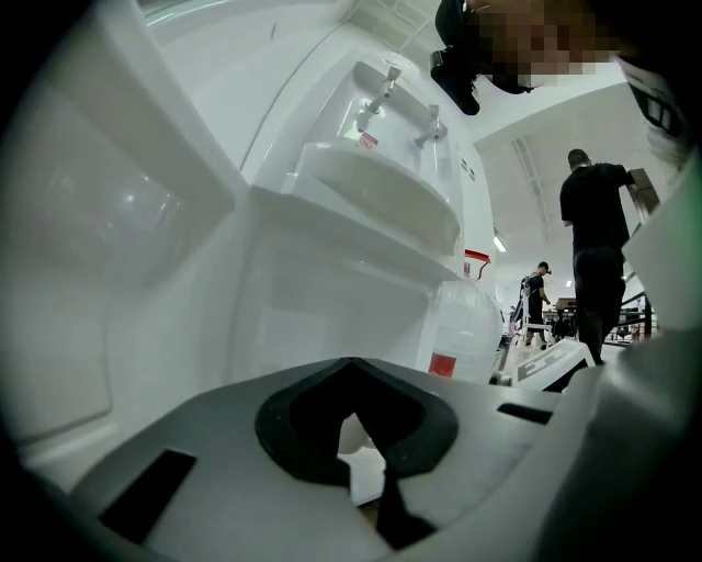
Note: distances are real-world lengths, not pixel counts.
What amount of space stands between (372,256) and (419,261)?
60mm

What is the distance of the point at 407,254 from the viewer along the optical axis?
0.182 m

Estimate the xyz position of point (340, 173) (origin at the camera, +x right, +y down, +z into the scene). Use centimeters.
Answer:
(-0.7, -8.5, 12.1)

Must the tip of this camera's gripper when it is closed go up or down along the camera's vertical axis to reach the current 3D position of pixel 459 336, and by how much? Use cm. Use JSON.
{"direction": "down", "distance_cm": 8.1}

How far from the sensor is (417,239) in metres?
0.170

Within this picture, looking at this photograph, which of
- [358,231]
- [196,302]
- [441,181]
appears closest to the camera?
[196,302]

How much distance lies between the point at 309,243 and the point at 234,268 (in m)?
0.076

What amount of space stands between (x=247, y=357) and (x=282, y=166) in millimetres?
175

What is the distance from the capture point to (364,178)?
12.4 centimetres

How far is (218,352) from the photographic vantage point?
108 millimetres

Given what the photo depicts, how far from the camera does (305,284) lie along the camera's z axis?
7.50 inches

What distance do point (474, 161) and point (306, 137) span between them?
1.705 m

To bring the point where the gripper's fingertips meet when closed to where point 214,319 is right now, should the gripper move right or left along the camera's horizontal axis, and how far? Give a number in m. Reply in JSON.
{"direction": "left", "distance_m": 0.109}

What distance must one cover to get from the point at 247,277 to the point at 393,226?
0.143 m

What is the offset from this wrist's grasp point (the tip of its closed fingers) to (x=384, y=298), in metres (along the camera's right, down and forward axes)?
(0.043, -0.026, 0.124)

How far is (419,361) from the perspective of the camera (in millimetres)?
230

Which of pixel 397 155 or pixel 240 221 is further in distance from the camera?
pixel 397 155

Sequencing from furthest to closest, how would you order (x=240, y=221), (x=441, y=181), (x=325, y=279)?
(x=441, y=181) > (x=325, y=279) > (x=240, y=221)

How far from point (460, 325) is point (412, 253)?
0.944ft

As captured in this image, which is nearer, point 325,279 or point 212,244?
point 212,244

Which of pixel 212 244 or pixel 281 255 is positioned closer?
pixel 212 244

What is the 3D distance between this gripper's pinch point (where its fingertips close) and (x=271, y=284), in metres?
0.109

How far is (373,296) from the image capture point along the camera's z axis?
0.756 ft

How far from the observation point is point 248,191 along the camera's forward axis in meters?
0.102

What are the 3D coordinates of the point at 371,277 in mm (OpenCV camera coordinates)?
(28, -2, 205)

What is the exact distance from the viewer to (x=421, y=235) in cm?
16.9

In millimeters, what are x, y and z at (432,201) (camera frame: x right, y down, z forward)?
(82, -76, 143)
